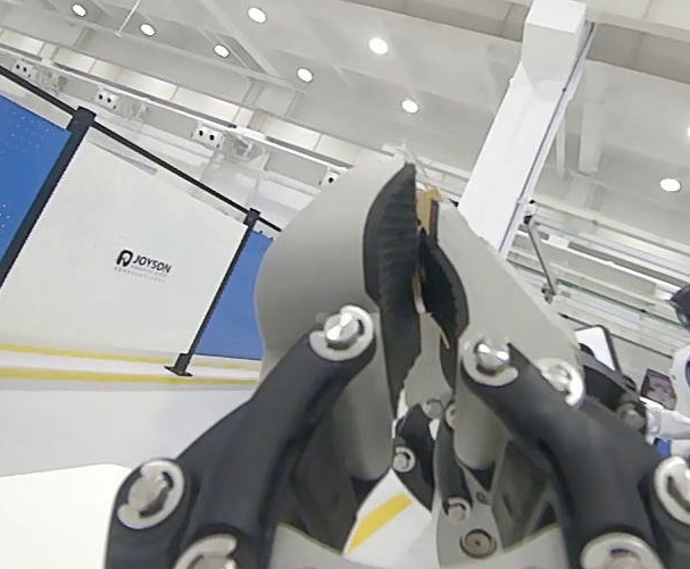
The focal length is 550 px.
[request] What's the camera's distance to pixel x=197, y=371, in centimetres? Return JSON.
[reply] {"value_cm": 389.4}
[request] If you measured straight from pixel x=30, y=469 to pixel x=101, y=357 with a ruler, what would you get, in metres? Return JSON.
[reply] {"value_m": 1.371}
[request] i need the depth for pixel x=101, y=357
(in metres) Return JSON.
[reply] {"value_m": 3.224}
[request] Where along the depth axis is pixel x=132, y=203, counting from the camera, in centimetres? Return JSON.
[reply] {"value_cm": 291.3}
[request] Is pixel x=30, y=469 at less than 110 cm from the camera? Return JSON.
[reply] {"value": false}
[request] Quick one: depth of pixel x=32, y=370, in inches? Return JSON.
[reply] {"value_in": 104.6}
